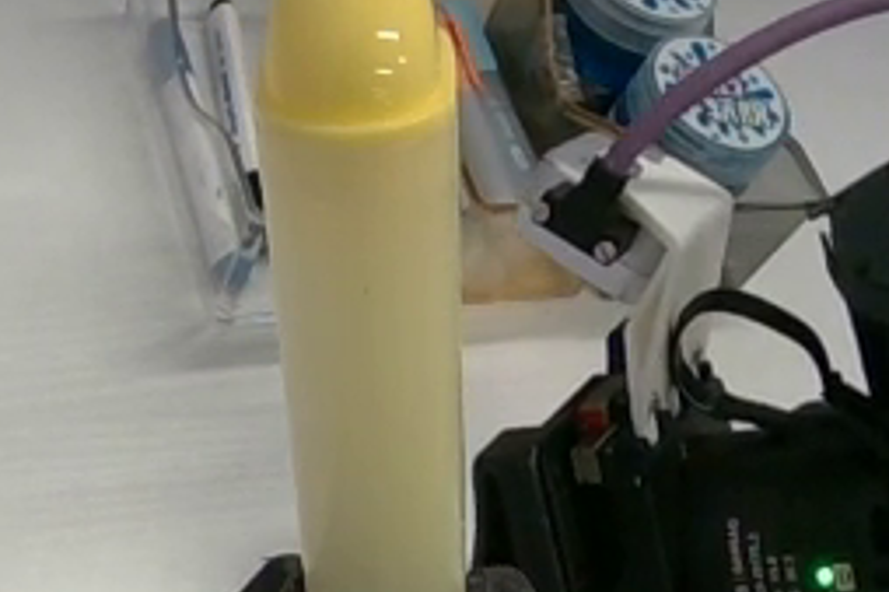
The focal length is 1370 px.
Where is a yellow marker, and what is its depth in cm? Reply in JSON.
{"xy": [358, 71], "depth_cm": 8.7}
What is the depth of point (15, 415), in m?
0.439
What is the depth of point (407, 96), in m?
0.089
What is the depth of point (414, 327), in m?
0.099
